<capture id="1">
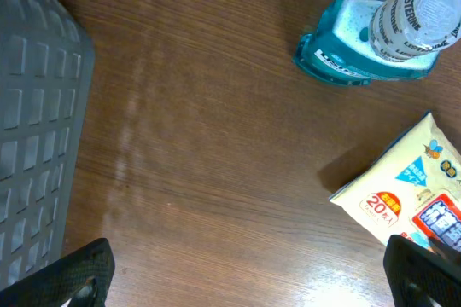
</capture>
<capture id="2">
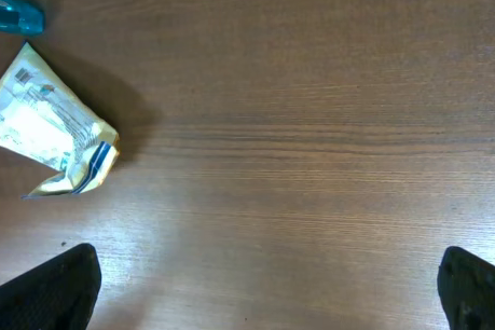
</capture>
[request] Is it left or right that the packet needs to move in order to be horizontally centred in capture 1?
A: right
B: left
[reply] B
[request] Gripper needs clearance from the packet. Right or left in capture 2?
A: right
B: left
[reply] A
